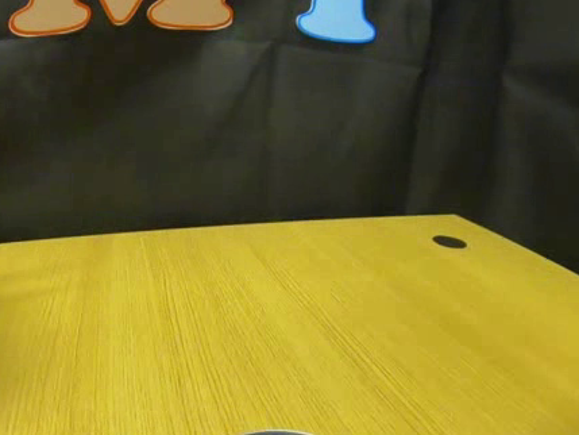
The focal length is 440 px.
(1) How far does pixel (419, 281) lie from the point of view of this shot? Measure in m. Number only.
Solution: 0.454
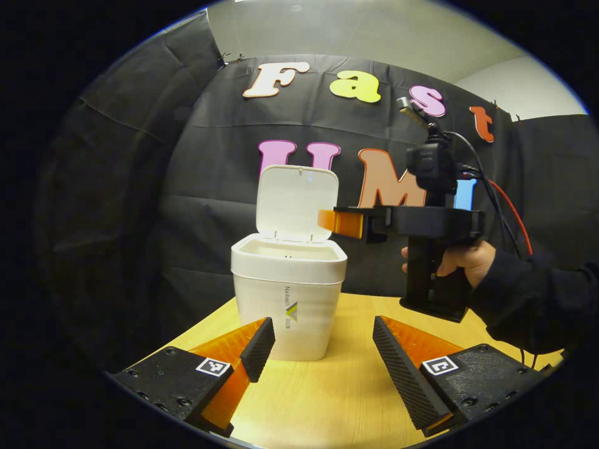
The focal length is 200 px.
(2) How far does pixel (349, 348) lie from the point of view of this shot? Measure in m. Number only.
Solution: 0.358
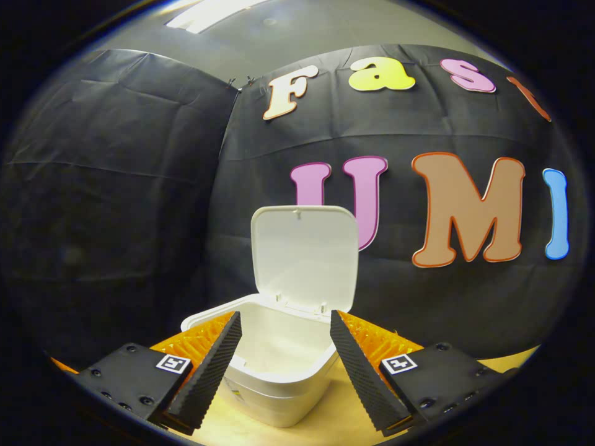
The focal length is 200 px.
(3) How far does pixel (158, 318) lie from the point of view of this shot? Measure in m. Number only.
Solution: 0.586
